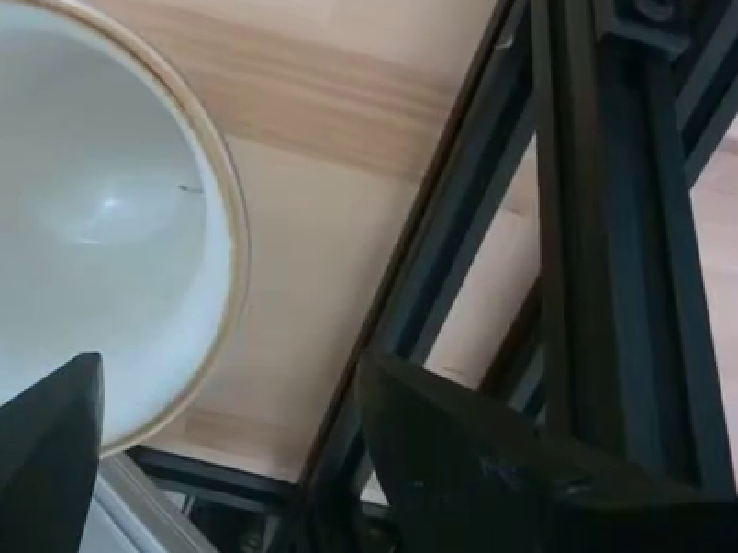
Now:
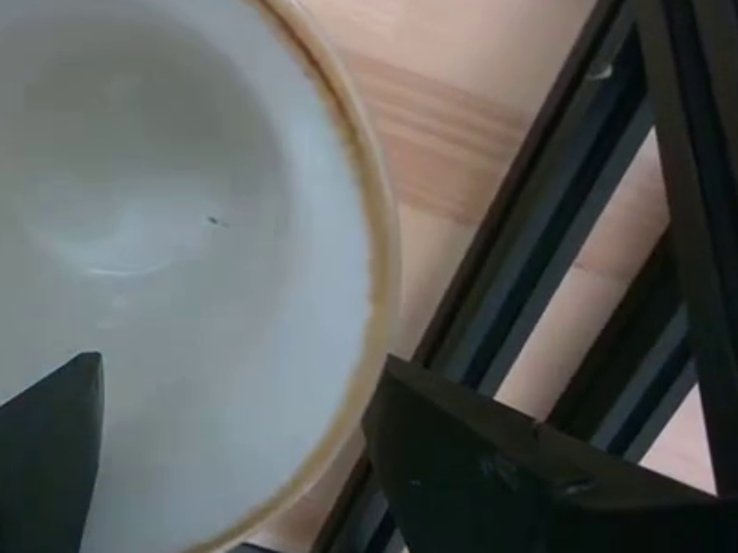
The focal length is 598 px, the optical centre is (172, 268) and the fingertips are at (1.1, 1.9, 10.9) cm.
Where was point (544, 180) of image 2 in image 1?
[463, 151]
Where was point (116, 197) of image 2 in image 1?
[99, 179]
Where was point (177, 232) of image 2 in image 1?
[154, 201]
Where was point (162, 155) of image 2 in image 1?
[133, 142]
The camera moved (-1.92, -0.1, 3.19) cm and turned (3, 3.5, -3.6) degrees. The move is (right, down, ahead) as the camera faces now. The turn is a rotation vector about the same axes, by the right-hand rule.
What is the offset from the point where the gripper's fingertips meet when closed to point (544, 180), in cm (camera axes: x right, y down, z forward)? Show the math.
Match in image 1: (463, 151)
Lens distortion: small
With the camera's turn undone = (463, 151) rotated by (-3, -3.5, 3.6) degrees = (423, 203)
Parallax in x = 423 - 544 = -121 px
Pixels from centre = 423 - 172 = 251 px
Depth = (focal length * move right - pixels from centre * move ahead) / parallax = (598 * (-1.92) - 251 * 3.19) / (-121) = (-1148.16 - 800.69) / (-121) = -1948.85 / (-121) = 16.1 cm
Right of the camera = (x - centre x) * depth / focal length = (544 - 172) * 16.1 / 598 = 10.0 cm
Down from the camera = (y - centre y) * depth / focal length = (180 - 268) * 16.1 / 598 = -2.4 cm
Offset = (right, down, depth) - fingertips = (10.0, -2.4, 16.1) - (1.1, 1.9, 10.9) = (8.9, -4.3, 5.2) cm
Would closing now pinch that exact spot? no
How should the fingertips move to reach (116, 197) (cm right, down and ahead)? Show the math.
Match in image 1: (99, 179)
Lens distortion: small
With the camera's turn undone = (99, 179) rotated by (-3, -3.5, 3.6) degrees = (67, 205)
Parallax in x = 67 - 116 = -49 px
Pixels from centre = 67 - 172 = -105 px
Depth = (focal length * move right - pixels from centre * move ahead) / parallax = (598 * (-1.92) - (-105) * 3.19) / (-49) = (-1148.16 - (-334.95)) / (-49) = -813.21 / (-49) = 16.6 cm
Right of the camera = (x - centre x) * depth / focal length = (116 - 172) * 16.6 / 598 = -1.6 cm
Down from the camera = (y - centre y) * depth / focal length = (197 - 268) * 16.6 / 598 = -2.0 cm
Offset = (right, down, depth) - fingertips = (-1.6, -2.0, 16.6) - (1.1, 1.9, 10.9) = (-2.7, -3.9, 5.7) cm
Would closing now pinch that exact spot? no
